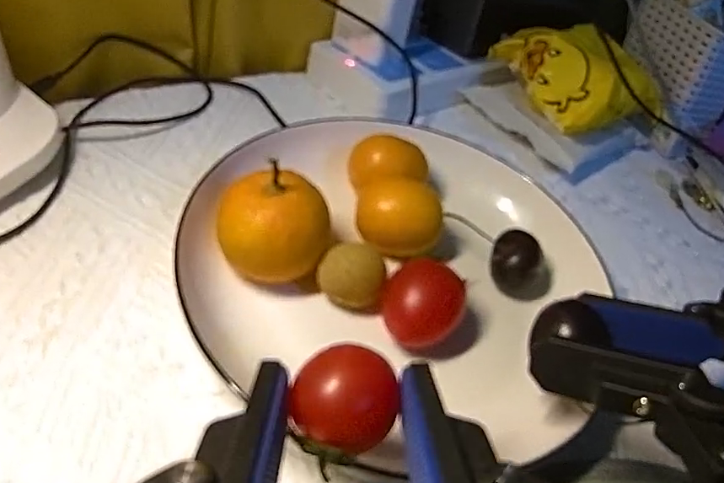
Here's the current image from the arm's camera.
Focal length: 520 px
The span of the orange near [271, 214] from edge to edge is 41 millimetres.
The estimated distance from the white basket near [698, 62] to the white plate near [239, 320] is 414 millimetres.
